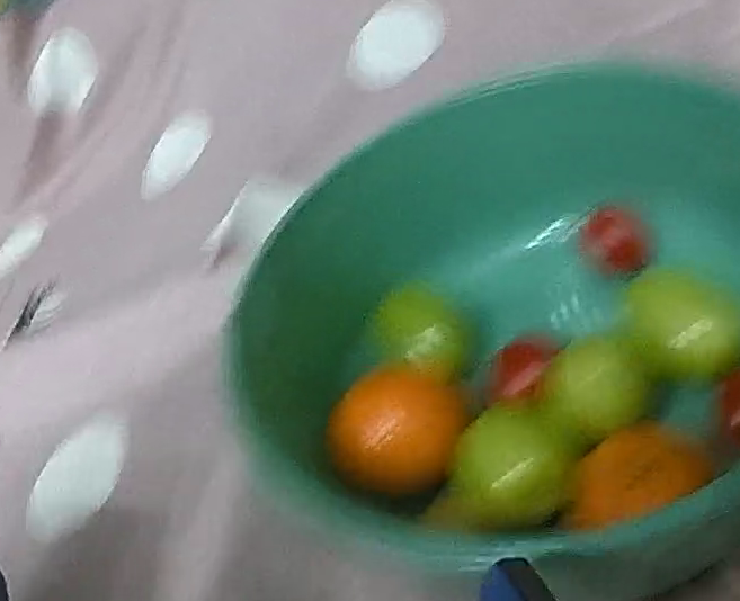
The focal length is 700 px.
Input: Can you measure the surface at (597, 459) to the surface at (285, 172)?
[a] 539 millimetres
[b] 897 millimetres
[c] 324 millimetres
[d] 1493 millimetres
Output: c
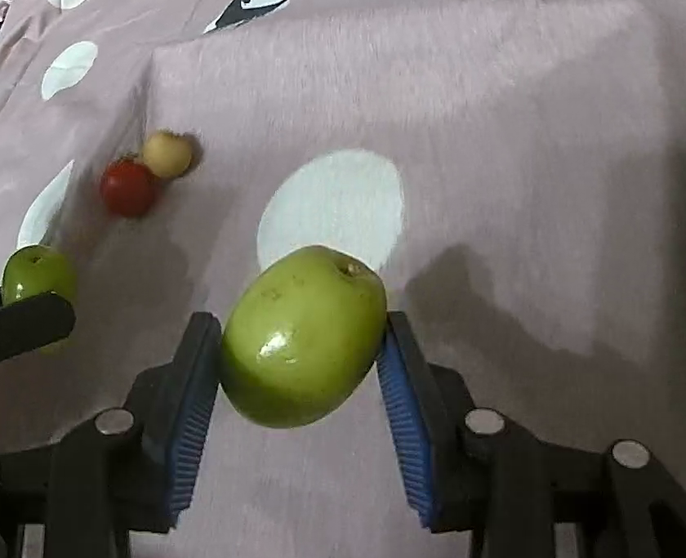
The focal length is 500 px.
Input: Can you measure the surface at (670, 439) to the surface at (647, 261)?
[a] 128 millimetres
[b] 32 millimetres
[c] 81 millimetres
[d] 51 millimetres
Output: d
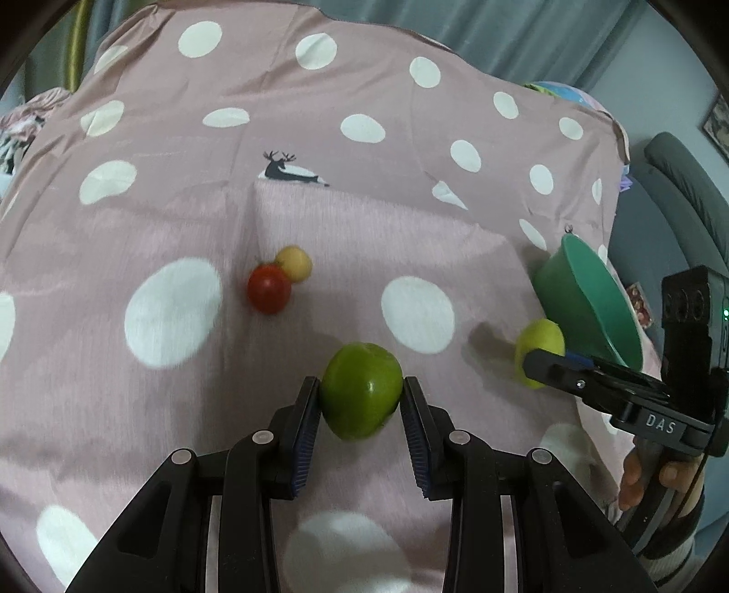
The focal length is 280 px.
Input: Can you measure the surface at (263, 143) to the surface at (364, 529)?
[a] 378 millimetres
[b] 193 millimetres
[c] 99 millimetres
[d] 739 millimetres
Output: a
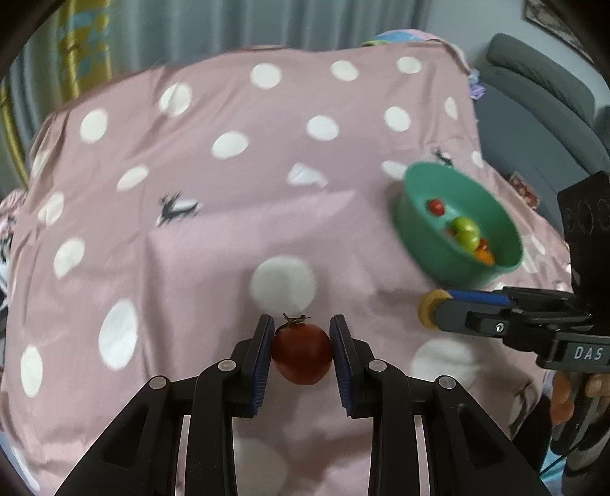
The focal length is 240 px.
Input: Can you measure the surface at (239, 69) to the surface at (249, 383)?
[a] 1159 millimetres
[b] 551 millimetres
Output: b
